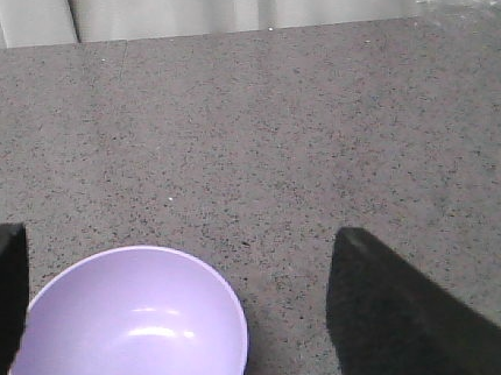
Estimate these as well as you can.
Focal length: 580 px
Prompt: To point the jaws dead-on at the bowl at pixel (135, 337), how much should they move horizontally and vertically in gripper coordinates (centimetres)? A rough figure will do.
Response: left 3 centimetres, down 19 centimetres

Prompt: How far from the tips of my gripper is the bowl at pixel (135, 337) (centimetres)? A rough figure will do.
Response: 27 centimetres

